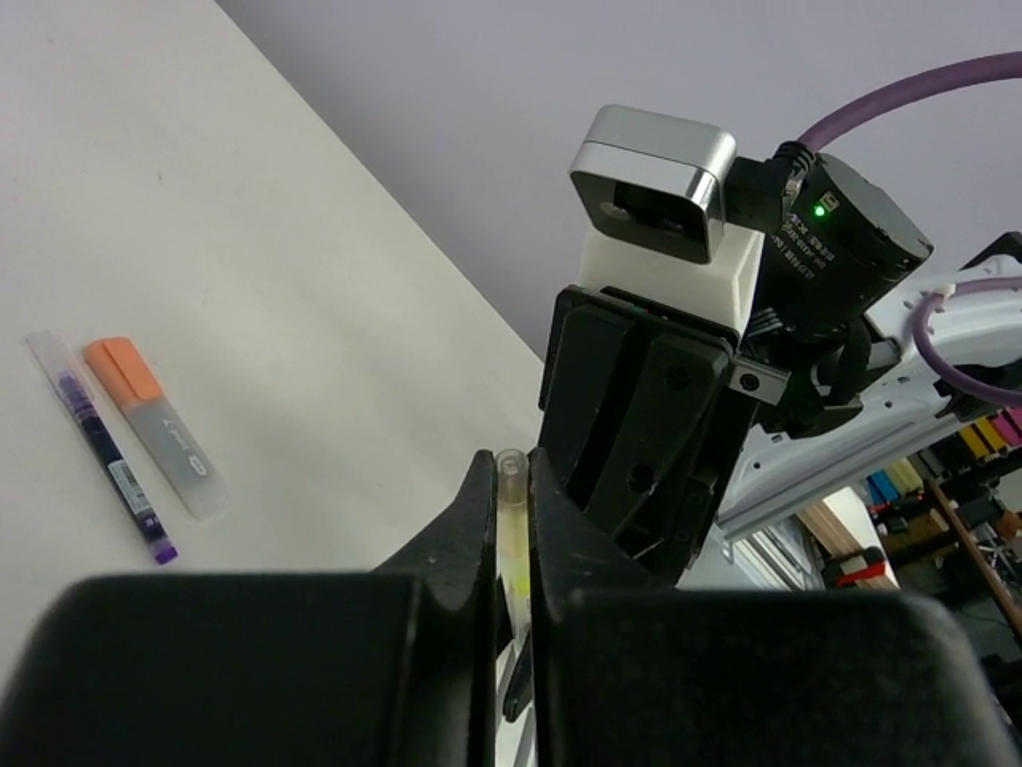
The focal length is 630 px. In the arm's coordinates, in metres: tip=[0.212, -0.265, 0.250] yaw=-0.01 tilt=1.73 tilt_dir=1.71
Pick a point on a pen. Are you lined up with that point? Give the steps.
Pen: at (43, 344)
Going straight down, the gripper lands: below the picture
Gap right in the picture ~ -0.133 m
Gap up in the picture ~ 0.171 m
Picture right, in the arm's axes = (cos(yaw), sin(yaw)) = (cos(-0.01), sin(-0.01)) = (1.000, -0.010)
Picture up, in the arm's axes = (-sin(yaw), cos(yaw)) = (0.010, 1.000)
Move = gap right * picture right + gap up * picture up = -0.133 * (1.000, -0.010) + 0.171 * (0.010, 1.000) = (-0.131, 0.172) m
Goal = tip + move = (0.212, -0.265) + (-0.131, 0.172) = (0.081, -0.093) m
Distance to move = sqrt((-0.131)**2 + 0.172**2) = 0.216 m
Lined up (within 0.02 m)? 0.216 >= 0.02, so no
